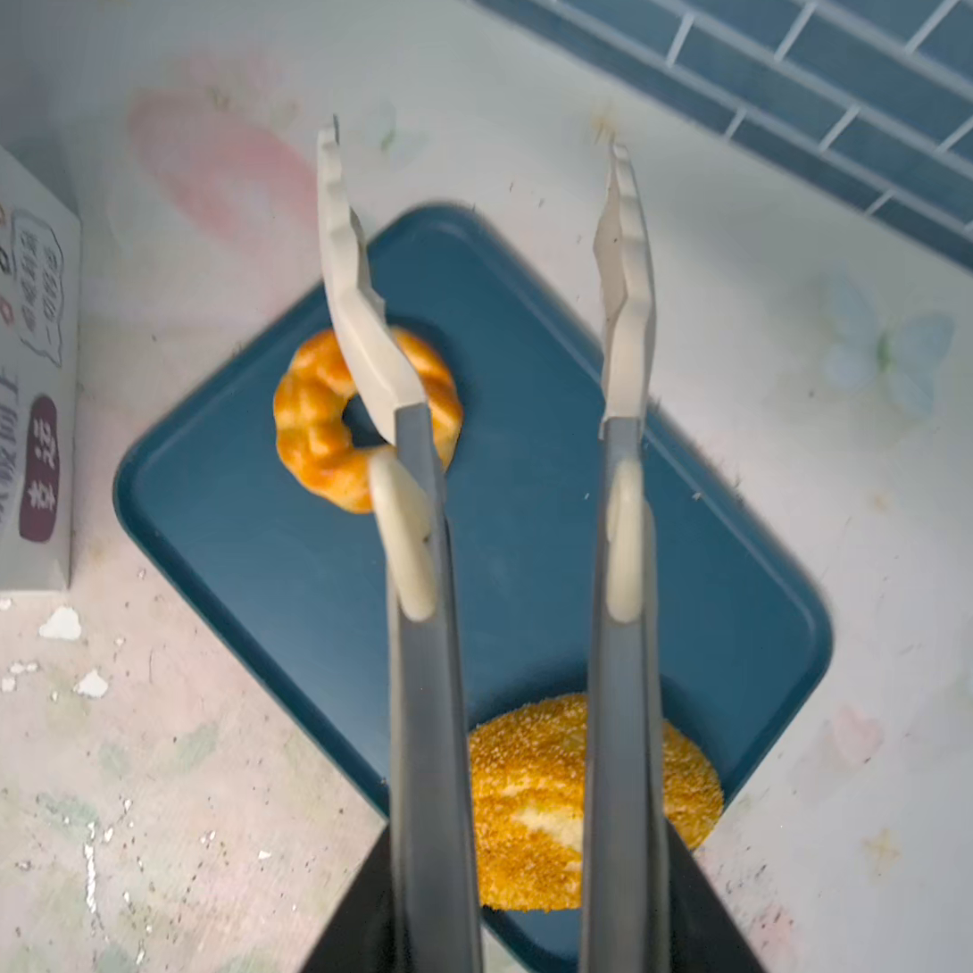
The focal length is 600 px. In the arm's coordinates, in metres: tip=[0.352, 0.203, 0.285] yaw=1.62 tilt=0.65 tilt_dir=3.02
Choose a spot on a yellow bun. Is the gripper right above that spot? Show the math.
Yellow bun: pixel (531, 745)
Spot straight below the gripper: (454, 681)
Offset right in the picture ≈ 0.038 m
Offset up in the picture ≈ -0.027 m
Picture right, in the arm's axes = (cos(yaw), sin(yaw)) = (cos(1.62), sin(1.62)) = (-0.049, 0.999)
Picture up, in the arm's axes = (-sin(yaw), cos(yaw)) = (-0.999, -0.049)
Move = offset right × picture right + offset up × picture up = 0.038 × (-0.049, 0.999) + (-0.027) × (-0.999, -0.049) = (0.025, 0.039) m
Target = tip + move = (0.352, 0.203) + (0.025, 0.039) = (0.377, 0.242) m
Distance to move = √(0.025² + 0.039²) = 0.046 m
Lined up (within 0.02 m)? 0.046 ≥ 0.02, so no
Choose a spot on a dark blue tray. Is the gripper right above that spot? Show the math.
Dark blue tray: pixel (275, 563)
Spot straight below the gripper: (454, 681)
Offset right in the picture ≈ -0.104 m
Offset up in the picture ≈ 0.064 m
Picture right, in the arm's axes = (cos(yaw), sin(yaw)) = (cos(1.62), sin(1.62)) = (-0.049, 0.999)
Picture up, in the arm's axes = (-sin(yaw), cos(yaw)) = (-0.999, -0.049)
Move = offset right × picture right + offset up × picture up = -0.104 × (-0.049, 0.999) + 0.064 × (-0.999, -0.049) = (-0.059, -0.107) m
Target = tip + move = (0.352, 0.203) + (-0.059, -0.107) = (0.293, 0.096) m
Distance to move = √((-0.059)² + (-0.107)²) = 0.122 m
Lined up (within 0.02 m)? 0.122 ≥ 0.02, so no
